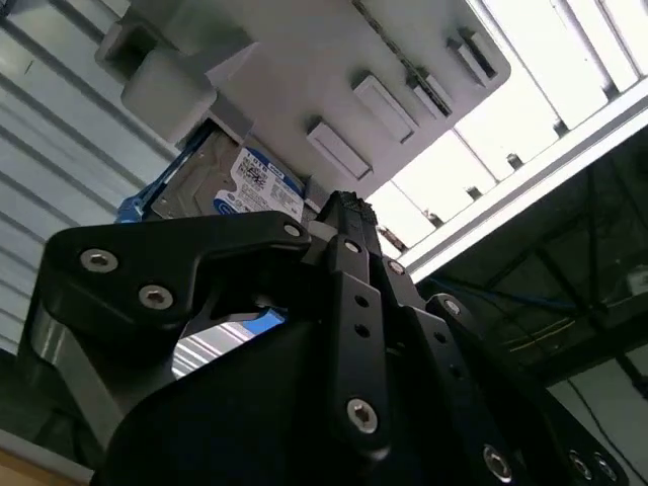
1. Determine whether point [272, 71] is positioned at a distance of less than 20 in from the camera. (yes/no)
Yes
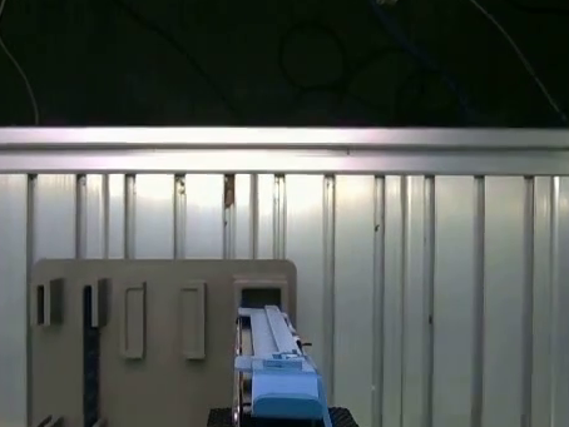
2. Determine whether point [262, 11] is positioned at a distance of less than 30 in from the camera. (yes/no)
No
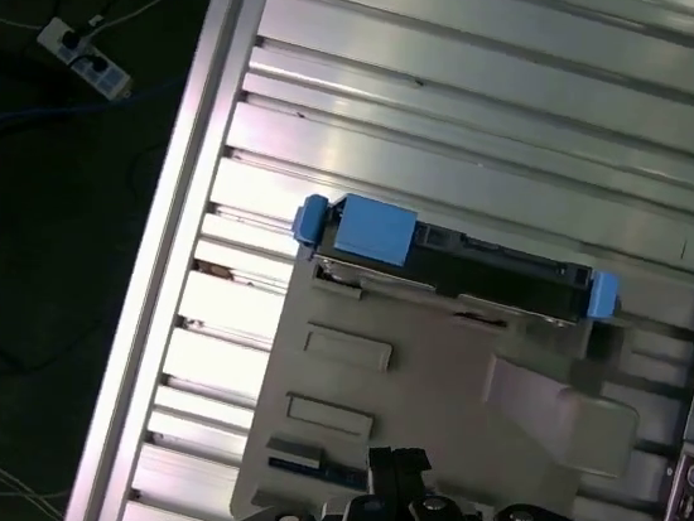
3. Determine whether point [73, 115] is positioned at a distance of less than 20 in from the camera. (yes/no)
No
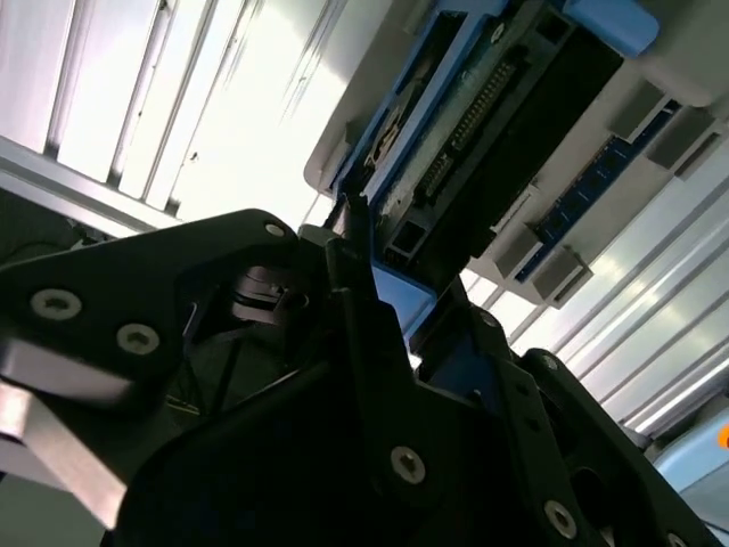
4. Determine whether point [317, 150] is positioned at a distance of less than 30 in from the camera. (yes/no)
Yes
